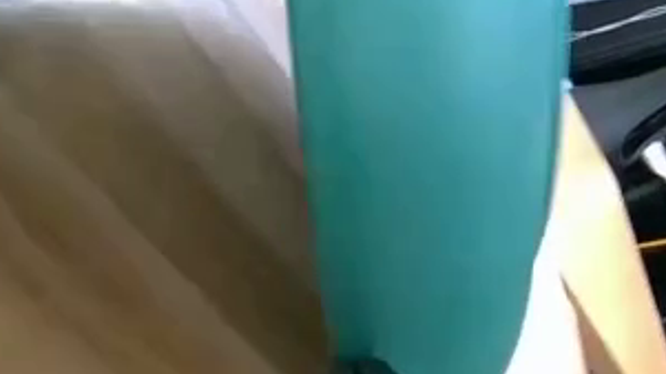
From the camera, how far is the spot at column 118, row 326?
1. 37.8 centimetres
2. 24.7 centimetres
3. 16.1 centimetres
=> 3
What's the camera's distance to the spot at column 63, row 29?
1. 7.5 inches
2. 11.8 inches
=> 1
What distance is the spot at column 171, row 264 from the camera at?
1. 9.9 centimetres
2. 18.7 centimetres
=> 2
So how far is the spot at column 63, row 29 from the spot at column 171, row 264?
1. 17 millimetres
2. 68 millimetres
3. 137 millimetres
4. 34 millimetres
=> 2
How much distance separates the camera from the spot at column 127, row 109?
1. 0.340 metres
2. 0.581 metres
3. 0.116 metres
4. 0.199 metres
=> 4
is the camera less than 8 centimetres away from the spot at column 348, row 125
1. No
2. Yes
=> 1
